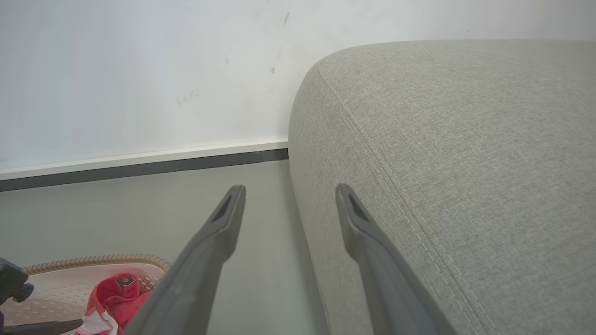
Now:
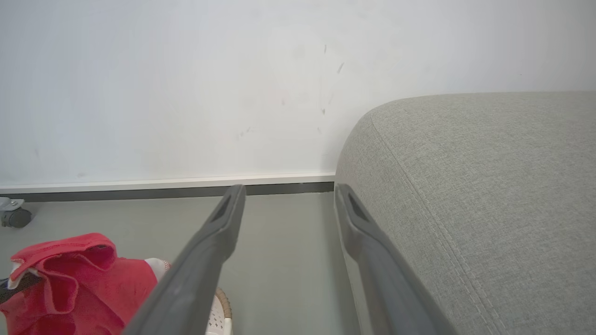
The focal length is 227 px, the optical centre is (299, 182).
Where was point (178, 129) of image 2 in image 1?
[104, 94]
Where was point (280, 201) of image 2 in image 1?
[235, 173]
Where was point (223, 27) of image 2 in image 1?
out of view
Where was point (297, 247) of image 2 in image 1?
[255, 218]
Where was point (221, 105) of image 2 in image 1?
[153, 63]
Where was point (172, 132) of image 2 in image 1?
[98, 99]
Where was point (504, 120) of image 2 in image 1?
[449, 60]
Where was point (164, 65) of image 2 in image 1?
[76, 15]
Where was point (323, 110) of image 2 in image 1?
[272, 68]
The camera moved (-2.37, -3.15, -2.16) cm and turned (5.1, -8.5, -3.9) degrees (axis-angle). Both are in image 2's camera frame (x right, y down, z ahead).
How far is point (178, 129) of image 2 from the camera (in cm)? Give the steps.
Same point in image 1: (104, 94)
Lens distortion: too large to triangulate
Depth ≈ 52.5 cm
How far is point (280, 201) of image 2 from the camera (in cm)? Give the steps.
Same point in image 1: (235, 173)
Lens distortion: small
Without the rotation = (235, 173) rotated by (-5.1, 8.5, 3.9) degrees = (270, 190)
Parallax in y = 190 − 201 = -11 px
Pixels from centre = 190 − 182 = 8 px
Depth = (focal length × move down − pixels from centre × move ahead) ÷ parallax = (227 × (-3.15) − 8 × (-2.16)) ÷ (-11) = (-715.05 − (-17.28)) ÷ (-11) = -697.77 ÷ (-11) = 63.4 cm
